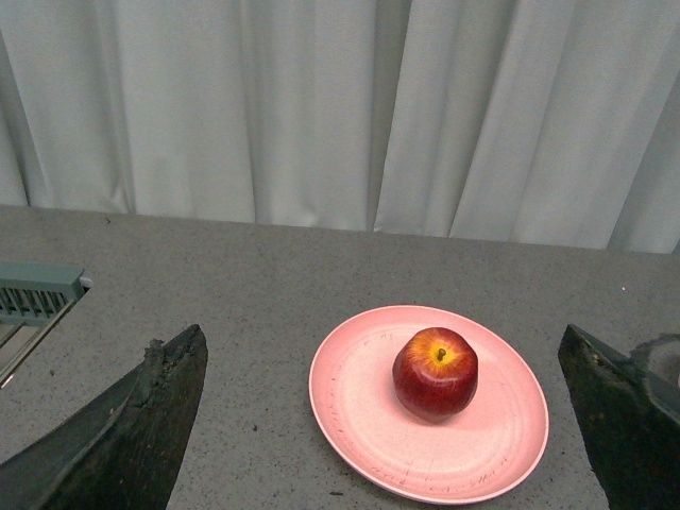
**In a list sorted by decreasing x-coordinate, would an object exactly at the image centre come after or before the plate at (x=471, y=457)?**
After.

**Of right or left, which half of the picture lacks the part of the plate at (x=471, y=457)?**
Left.

